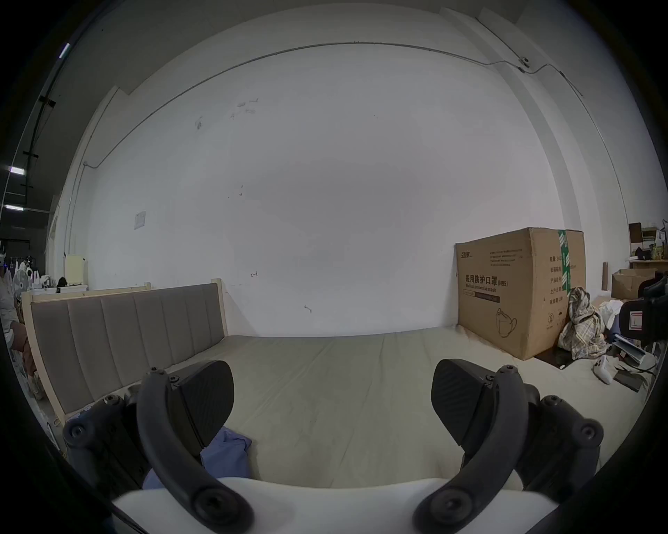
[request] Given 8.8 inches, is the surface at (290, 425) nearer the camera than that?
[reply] No
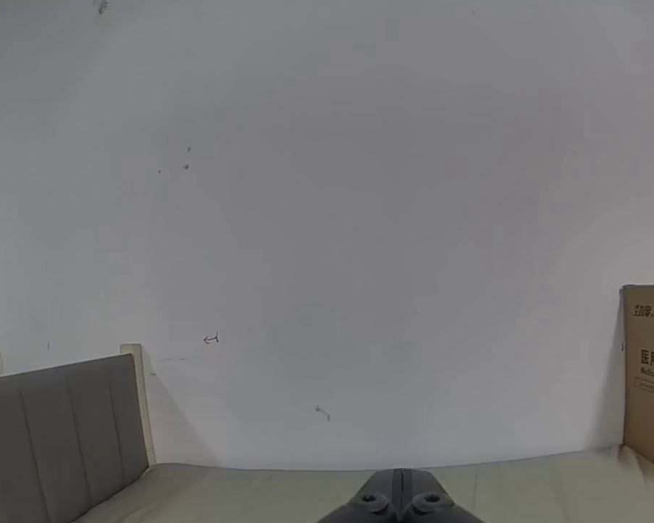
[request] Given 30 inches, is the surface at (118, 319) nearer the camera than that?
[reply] No
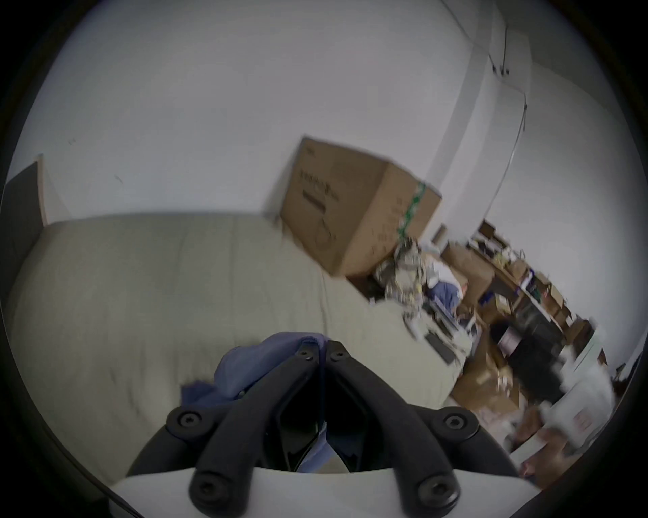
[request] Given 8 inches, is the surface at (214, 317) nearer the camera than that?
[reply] No
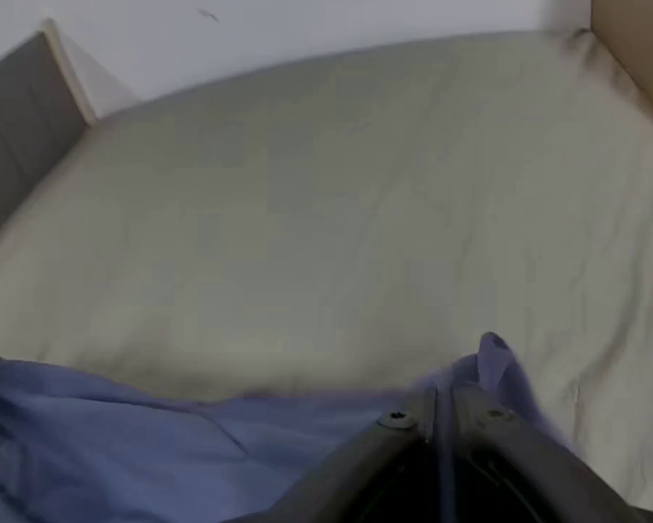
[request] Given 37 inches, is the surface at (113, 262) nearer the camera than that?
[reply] Yes
